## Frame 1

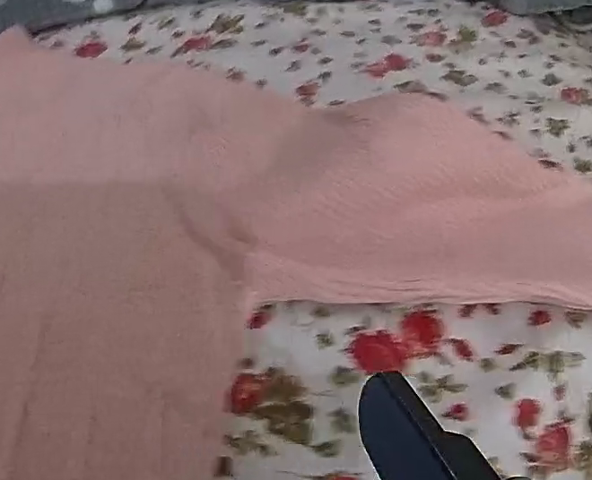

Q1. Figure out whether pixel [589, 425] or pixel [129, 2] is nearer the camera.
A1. pixel [589, 425]

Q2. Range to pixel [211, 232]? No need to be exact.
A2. about 240 mm

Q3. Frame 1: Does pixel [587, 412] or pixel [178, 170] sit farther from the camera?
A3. pixel [178, 170]

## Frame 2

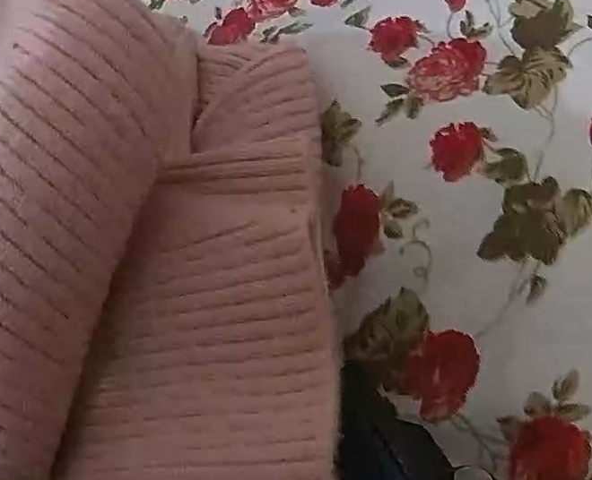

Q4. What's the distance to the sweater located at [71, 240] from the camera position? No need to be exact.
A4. about 81 mm

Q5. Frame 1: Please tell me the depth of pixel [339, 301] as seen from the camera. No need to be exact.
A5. about 219 mm

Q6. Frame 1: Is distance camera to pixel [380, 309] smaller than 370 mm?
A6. yes

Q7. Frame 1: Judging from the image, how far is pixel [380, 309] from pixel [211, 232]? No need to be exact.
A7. about 80 mm

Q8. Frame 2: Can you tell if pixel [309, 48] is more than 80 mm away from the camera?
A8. yes

